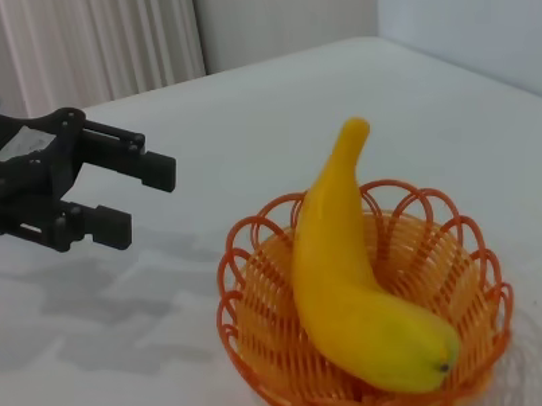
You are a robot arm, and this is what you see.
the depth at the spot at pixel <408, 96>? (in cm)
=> 67.3 centimeters
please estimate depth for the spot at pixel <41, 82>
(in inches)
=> 65.5 inches
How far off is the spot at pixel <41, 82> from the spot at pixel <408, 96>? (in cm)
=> 116.3 centimeters
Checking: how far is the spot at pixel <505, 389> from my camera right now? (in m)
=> 0.350 meters
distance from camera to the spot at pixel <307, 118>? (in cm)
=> 65.9 centimeters
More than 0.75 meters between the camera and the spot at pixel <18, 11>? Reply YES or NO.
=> YES
